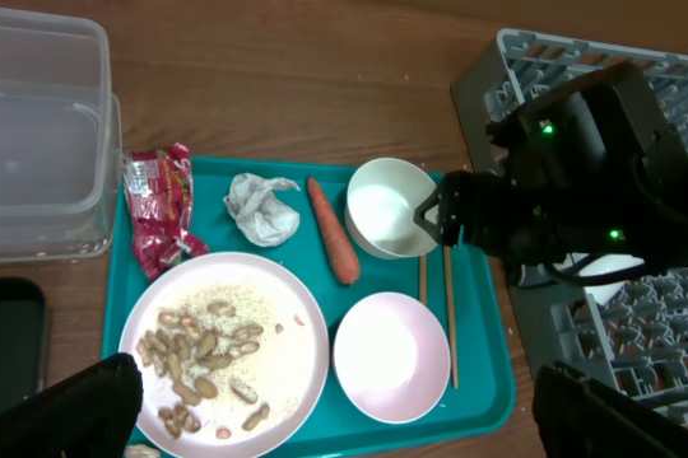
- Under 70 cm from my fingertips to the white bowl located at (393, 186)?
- yes
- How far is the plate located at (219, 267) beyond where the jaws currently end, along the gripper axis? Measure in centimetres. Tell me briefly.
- 27.5 cm ahead.
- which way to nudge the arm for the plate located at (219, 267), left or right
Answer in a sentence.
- I'd say left.
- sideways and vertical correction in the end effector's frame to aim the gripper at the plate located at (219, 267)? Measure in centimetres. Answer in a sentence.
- Aligning the claw with the plate located at (219, 267) in the gripper's own frame takes 11.6 cm to the left and 13.9 cm down.
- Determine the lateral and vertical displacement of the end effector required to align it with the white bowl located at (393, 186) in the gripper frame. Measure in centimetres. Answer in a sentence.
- Move 6.3 cm to the right and 9.5 cm down.
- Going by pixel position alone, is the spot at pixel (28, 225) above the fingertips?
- Yes.
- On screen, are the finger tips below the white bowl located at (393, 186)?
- Yes.
